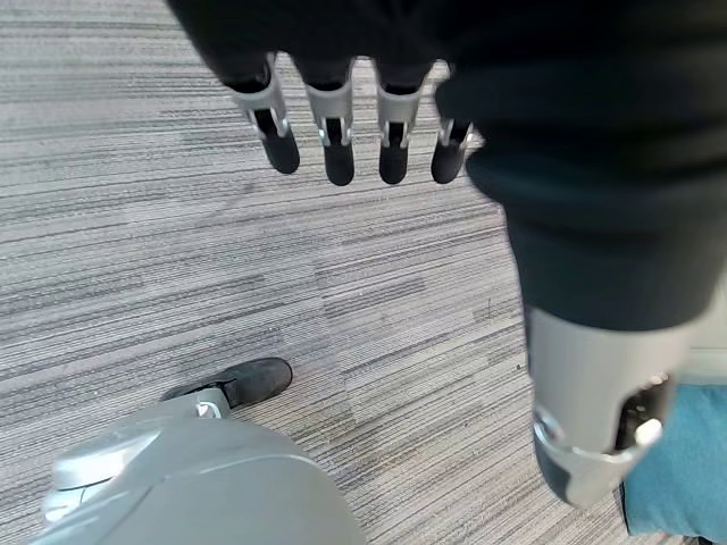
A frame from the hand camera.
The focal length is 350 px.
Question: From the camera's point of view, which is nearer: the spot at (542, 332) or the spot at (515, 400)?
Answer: spot at (542, 332)

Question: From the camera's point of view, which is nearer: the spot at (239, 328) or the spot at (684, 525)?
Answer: spot at (239, 328)

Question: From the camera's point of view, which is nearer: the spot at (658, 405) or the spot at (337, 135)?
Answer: spot at (658, 405)

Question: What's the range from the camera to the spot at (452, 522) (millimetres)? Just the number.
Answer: 661

